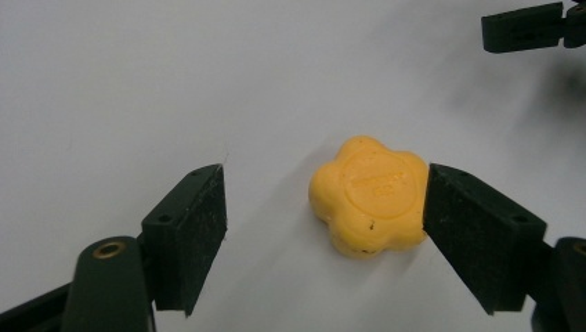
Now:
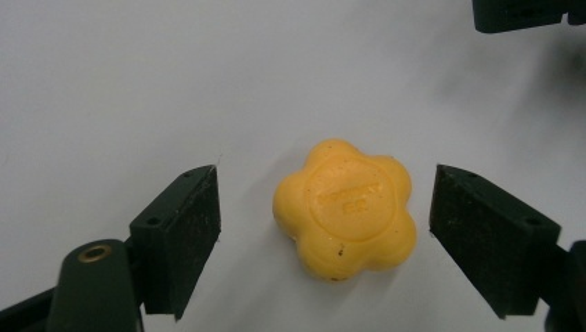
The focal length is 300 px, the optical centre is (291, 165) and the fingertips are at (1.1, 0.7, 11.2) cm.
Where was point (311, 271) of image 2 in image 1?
[343, 245]
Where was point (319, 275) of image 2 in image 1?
[351, 248]
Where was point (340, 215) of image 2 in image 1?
[371, 196]
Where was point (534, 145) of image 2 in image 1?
[535, 152]
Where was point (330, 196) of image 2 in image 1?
[362, 181]
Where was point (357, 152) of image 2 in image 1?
[383, 147]
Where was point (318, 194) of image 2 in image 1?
[352, 179]
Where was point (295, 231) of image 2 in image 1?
[330, 210]
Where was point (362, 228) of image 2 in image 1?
[390, 208]
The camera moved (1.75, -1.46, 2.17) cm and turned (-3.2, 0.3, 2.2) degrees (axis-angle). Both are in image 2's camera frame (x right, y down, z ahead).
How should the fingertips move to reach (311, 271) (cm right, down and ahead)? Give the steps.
In image 1: (343, 245)
Lens distortion: small
Without the rotation = (343, 245) rotated by (3.2, -0.3, -2.2) degrees = (343, 225)
Shift in y = 225 − 271 = -46 px
Pixels from centre = 225 − 165 = 60 px
Depth = (focal length × move down − pixels from centre × move ahead) / shift = (300 × (-1.46) − 60 × 2.17) / (-46) = (-438 − 130.2) / (-46) = -568.2 / (-46) = 12.4 cm
Right of the camera = (x − centre x) × depth / focal length = (311 − 291) × 12.4 / 300 = 0.8 cm
Down from the camera = (y − centre y) × depth / focal length = (271 − 165) × 12.4 / 300 = 4.4 cm
Offset = (right, down, depth) − fingertips = (0.8, 4.4, 12.4) − (1.1, 0.7, 11.2) = (-0.3, 3.7, 1.2) cm
Between the fingers? no
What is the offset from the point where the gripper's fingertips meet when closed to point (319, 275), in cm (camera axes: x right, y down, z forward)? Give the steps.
In image 1: (351, 248)
Lens distortion: small
Without the rotation = (351, 248) rotated by (3.2, -0.3, -2.2) degrees = (351, 228)
Shift in y = 228 − 275 = -47 px
Pixels from centre = 228 − 165 = 63 px
Depth = (focal length × move down − pixels from centre × move ahead) / shift = (300 × (-1.46) − 63 × 2.17) / (-47) = (-438 − 136.71) / (-47) = -574.71 / (-47) = 12.2 cm
Right of the camera = (x − centre x) × depth / focal length = (319 − 291) × 12.2 / 300 = 1.1 cm
Down from the camera = (y − centre y) × depth / focal length = (275 − 165) × 12.2 / 300 = 4.5 cm
Offset = (right, down, depth) − fingertips = (1.1, 4.5, 12.2) − (1.1, 0.7, 11.2) = (0.0, 3.8, 1.0) cm
Between the fingers? no
